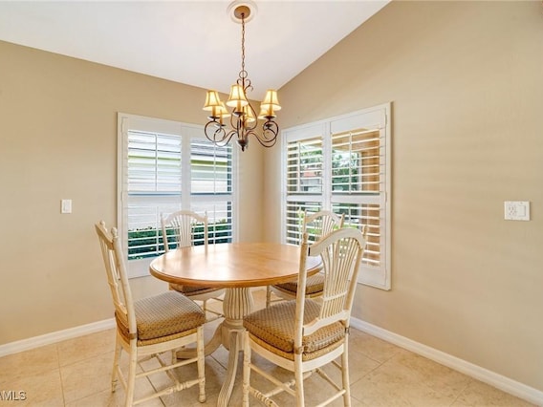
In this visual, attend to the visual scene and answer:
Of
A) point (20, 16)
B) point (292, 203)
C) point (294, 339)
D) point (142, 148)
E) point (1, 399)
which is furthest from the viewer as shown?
point (292, 203)

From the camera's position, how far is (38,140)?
96.7 inches

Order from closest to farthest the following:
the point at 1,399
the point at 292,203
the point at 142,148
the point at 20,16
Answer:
the point at 1,399, the point at 20,16, the point at 142,148, the point at 292,203

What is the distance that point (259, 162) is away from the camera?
392cm

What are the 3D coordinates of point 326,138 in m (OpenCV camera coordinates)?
(0.56, -0.67, 3.11)

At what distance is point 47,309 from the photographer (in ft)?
8.26

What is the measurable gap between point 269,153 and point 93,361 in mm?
2788

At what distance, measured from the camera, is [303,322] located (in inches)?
62.7

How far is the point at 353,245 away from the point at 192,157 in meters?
2.32

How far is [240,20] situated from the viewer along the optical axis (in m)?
2.44

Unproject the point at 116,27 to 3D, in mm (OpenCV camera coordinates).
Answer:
(-1243, -1410, 2380)

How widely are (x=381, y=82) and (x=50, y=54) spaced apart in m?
2.82

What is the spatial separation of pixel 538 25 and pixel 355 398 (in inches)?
99.9

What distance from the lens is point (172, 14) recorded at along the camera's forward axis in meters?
2.34

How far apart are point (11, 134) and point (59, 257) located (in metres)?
1.07

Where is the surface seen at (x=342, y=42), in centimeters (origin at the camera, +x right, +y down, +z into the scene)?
(69, -158, 296)

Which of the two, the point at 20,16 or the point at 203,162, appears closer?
the point at 20,16

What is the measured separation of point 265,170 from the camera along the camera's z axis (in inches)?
155

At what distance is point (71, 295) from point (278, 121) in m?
2.85

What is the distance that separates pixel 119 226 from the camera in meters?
2.86

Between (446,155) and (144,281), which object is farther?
(144,281)

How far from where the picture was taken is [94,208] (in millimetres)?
2726

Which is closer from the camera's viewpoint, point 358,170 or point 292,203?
point 358,170
